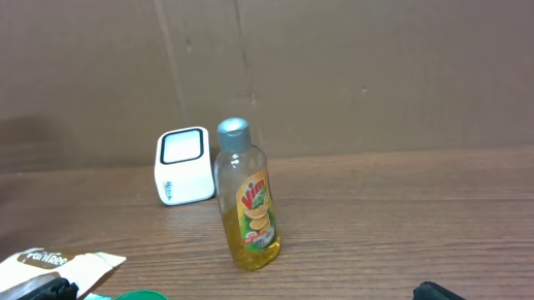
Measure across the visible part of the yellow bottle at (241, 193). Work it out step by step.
Actual span ≈ 5.5 cm
Opposite edges: (217, 198), (269, 189)
Span in pixels = √((269 - 217)² + (198 - 189)²) = 53 px
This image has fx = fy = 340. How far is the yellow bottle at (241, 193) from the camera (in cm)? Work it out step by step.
Distance from the camera = focal length × actual span / span in pixels = 340 × 5.5 / 53 = 35.3 cm
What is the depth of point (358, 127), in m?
0.579
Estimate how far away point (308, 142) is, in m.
0.614
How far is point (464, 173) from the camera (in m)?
0.482
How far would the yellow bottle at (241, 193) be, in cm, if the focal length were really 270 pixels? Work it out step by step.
Distance from the camera = focal length × actual span / span in pixels = 270 × 5.5 / 53 = 28.0 cm
